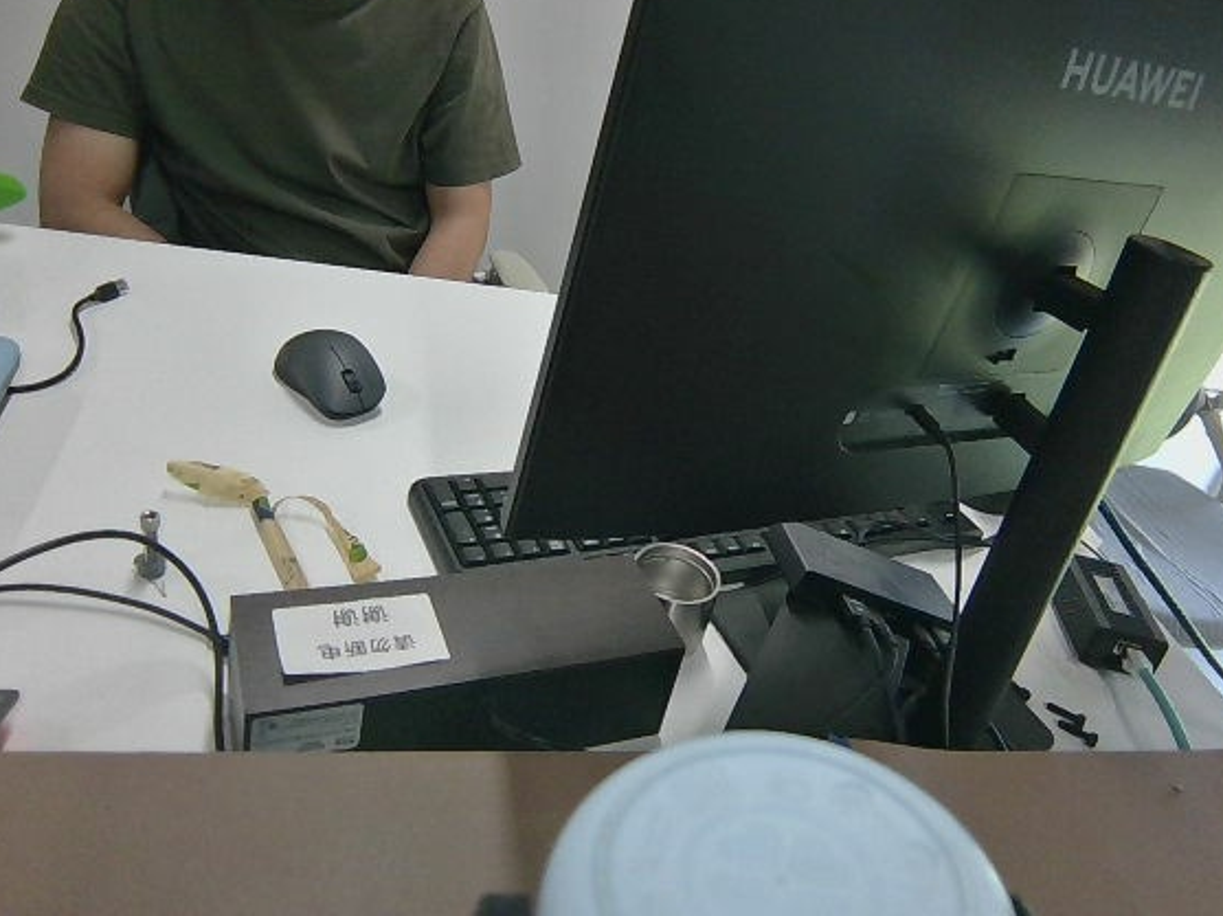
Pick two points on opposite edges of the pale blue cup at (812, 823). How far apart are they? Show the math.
Actual size: about 6.1 cm
Endpoints: (565, 823), (960, 823)
Size in pixels = 960 - 565 = 395 px
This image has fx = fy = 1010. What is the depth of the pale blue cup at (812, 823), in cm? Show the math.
Distance from the camera = focal length * actual size / size in pixels = 1010 * 6.1 / 395 = 15.6 cm
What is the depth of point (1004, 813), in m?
0.457
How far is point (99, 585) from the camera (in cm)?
58.9
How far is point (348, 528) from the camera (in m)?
0.681
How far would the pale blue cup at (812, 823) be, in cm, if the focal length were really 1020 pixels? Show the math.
Distance from the camera = focal length * actual size / size in pixels = 1020 * 6.1 / 395 = 15.8 cm
